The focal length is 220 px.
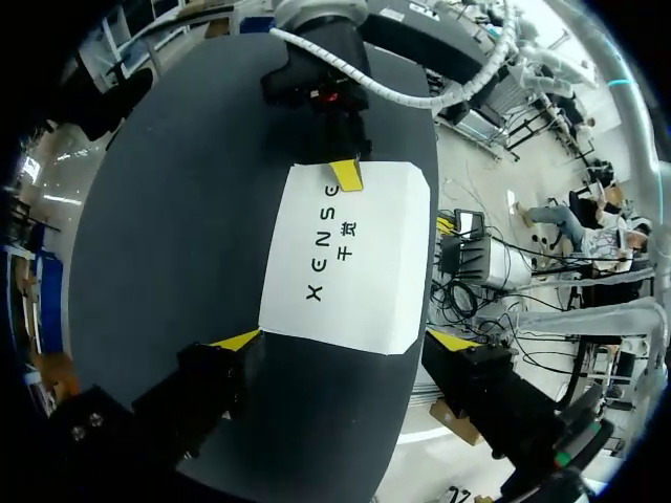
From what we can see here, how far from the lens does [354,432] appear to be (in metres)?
0.256

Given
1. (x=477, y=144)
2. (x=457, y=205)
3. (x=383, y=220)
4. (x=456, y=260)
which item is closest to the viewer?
(x=383, y=220)

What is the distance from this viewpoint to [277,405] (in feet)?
0.799

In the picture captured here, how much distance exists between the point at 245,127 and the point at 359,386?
0.431 metres

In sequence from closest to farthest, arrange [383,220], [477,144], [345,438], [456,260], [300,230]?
[383,220]
[300,230]
[345,438]
[456,260]
[477,144]

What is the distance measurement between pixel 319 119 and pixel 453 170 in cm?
134.5

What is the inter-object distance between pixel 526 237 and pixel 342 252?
202.9 cm

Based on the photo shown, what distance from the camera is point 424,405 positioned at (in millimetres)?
1035

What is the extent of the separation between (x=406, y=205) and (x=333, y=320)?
12.6cm

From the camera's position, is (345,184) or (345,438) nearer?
(345,184)

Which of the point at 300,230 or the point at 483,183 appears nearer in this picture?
the point at 300,230

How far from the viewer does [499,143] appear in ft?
4.199

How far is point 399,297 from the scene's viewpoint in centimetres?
18.6

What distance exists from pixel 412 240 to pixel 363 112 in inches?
11.05

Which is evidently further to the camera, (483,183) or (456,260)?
(483,183)

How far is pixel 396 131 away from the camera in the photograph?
1.123 ft

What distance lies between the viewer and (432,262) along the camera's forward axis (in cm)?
31.7

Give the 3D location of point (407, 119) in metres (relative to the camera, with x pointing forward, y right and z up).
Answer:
(0.354, 0.120, 0.270)

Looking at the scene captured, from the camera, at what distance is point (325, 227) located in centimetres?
21.7

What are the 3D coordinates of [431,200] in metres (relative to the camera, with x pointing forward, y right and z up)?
(0.331, 0.140, 0.095)

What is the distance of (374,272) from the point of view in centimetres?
19.5

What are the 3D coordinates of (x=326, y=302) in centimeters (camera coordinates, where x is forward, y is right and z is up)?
(20.1, -1.7, -4.0)

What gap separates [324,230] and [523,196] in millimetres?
2226
